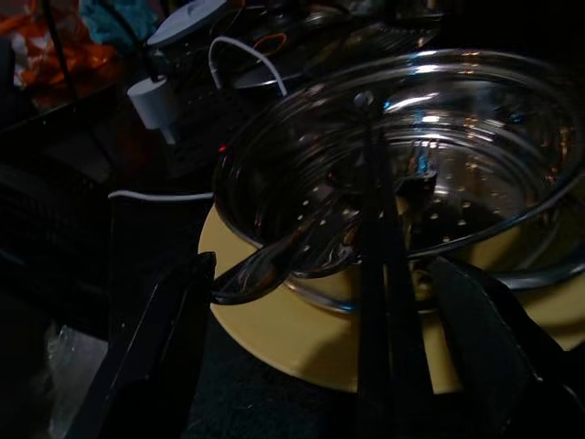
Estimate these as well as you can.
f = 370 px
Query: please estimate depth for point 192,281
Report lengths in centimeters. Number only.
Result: 8.7
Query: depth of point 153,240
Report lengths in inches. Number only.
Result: 10.6
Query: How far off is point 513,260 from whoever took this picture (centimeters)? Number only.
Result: 14.5
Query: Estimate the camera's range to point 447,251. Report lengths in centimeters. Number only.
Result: 12.0
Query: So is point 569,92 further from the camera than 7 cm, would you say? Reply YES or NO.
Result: YES
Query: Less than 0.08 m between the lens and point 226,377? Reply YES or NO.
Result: NO
